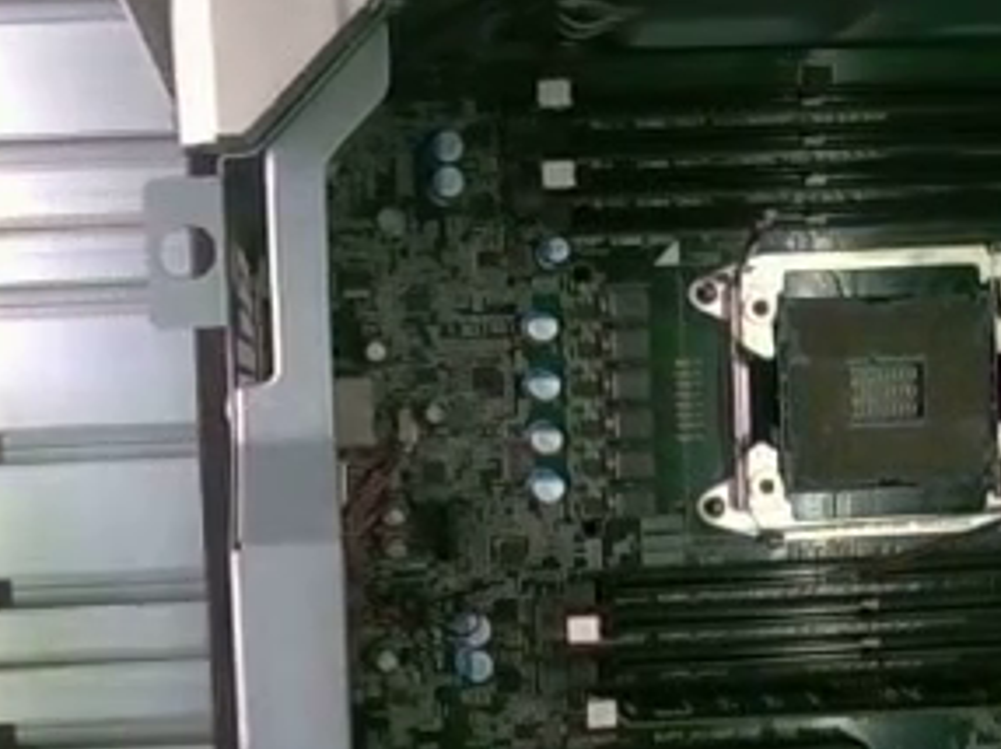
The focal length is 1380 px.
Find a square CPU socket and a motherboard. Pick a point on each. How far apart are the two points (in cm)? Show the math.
Square CPU socket: at (887, 376), depth: about 36.2 cm
Motherboard: at (869, 446), depth: about 36.2 cm
Difference in the image plane: about 1.9 cm
Depth difference = 36.2 - 36.2 = 0.0 cm
Distance = sqrt(difference in the image plane^2 + depth difference^2) = sqrt(1.9^2 + 0.0^2) = 1.9 cm
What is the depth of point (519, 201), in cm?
35.3
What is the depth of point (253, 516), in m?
0.214
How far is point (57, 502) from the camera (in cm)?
37.8
